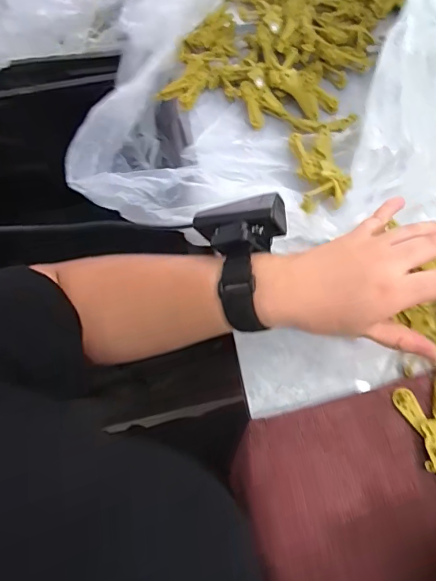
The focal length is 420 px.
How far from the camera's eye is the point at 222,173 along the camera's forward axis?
0.458m

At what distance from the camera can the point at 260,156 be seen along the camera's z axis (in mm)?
453

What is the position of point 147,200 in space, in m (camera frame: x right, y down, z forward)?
(-0.064, -0.096, 0.429)

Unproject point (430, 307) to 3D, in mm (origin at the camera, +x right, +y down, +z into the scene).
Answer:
(180, 11, 339)

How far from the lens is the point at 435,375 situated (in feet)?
1.103

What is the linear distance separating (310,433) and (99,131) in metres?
0.355

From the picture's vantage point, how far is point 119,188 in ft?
1.422

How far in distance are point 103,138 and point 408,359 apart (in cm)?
37.3

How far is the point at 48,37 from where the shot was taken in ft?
2.473

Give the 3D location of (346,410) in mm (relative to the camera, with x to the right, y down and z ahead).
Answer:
(103, 86, 340)

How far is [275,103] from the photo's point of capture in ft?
1.568

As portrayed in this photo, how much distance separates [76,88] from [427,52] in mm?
642

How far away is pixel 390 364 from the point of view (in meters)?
0.354

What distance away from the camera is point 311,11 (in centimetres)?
48.2

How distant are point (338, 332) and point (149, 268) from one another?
0.509 feet

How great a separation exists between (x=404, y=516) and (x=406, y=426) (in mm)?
55

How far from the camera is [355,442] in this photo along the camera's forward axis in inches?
13.08

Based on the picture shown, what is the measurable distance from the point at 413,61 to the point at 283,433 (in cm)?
33.4
